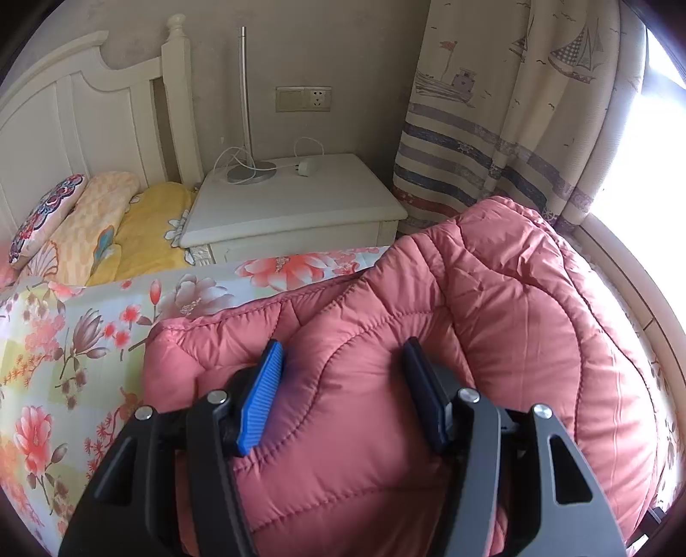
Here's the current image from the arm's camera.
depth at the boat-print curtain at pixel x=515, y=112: 0.356 metres.
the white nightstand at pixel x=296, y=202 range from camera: 0.601 metres.
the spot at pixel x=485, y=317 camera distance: 0.108 metres.
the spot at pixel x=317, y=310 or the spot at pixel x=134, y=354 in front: The spot at pixel x=317, y=310.
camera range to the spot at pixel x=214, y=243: 0.538 metres.
